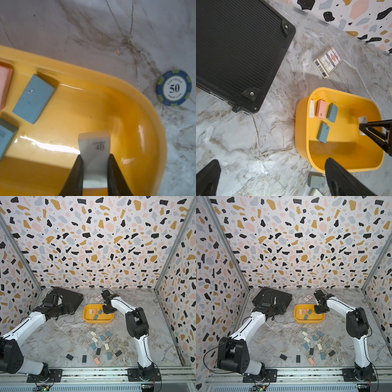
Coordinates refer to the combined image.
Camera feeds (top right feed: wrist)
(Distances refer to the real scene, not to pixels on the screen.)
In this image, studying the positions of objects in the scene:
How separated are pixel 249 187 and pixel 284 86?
8.65 inches

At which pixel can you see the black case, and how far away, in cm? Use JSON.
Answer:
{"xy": [202, 50], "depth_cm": 15.1}

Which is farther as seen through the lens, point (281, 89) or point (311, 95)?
point (281, 89)

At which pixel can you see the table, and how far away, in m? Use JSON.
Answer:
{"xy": [202, 135], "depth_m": 0.175}

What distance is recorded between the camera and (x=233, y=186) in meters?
0.19

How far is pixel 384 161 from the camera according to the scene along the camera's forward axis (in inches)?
17.31

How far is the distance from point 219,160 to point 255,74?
0.547ft

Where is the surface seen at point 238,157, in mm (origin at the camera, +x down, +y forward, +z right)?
(112, 202, -110)

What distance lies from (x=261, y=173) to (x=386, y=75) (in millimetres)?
599

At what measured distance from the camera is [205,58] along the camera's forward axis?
0.495 ft

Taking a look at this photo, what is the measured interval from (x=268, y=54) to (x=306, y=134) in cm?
16.0

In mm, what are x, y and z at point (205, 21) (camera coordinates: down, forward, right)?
(-117, 159, -144)

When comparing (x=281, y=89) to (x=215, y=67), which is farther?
(x=281, y=89)

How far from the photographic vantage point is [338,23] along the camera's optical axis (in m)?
0.46

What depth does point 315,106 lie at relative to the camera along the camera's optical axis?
12.48 inches

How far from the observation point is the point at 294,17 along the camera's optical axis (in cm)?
34.1

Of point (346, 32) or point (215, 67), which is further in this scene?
point (346, 32)

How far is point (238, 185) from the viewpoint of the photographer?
0.19 meters

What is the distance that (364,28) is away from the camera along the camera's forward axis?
0.49 metres
